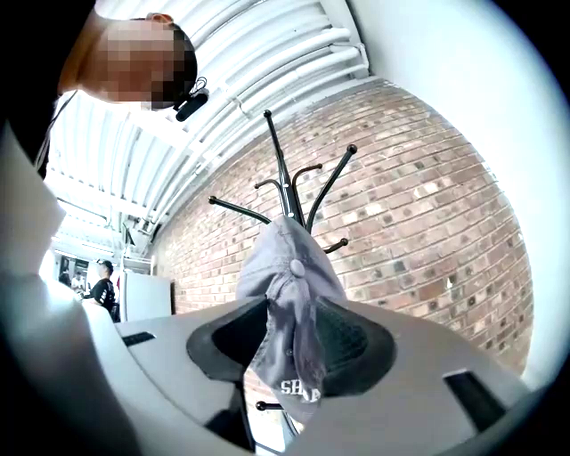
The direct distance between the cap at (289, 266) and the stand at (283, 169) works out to 12.9in.
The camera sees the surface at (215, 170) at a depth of 52.5in.
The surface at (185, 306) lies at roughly 38.9in from the camera.
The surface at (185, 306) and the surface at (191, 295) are 8.0in apart.
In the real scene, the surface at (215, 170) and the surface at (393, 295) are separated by 68.9in, point to point.
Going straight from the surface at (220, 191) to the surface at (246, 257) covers 28.6in.
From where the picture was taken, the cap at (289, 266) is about 4.6in away.
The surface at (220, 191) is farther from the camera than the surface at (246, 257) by 14.8in.
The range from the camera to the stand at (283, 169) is 14.7in.
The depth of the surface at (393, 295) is 14.4in.
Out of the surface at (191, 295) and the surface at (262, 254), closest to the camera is the surface at (262, 254).
